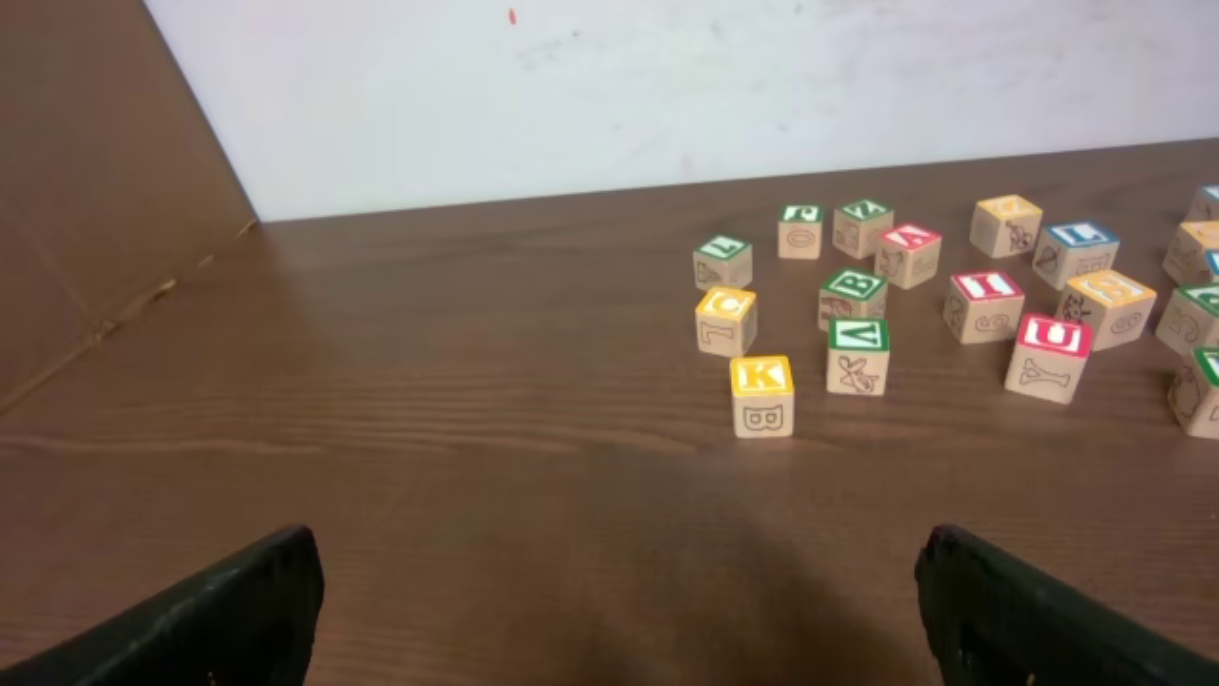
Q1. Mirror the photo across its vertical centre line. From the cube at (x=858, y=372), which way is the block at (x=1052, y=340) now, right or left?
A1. left

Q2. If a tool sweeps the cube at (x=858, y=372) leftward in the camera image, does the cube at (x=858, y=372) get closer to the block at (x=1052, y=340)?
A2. no

